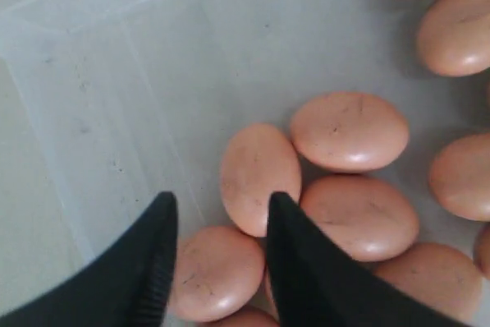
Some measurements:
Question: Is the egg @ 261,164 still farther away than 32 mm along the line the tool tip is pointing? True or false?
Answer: true

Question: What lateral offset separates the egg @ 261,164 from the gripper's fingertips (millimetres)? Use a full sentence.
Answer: The left/right displacement of the egg @ 261,164 relative to the tool tip is 18 mm to the right.

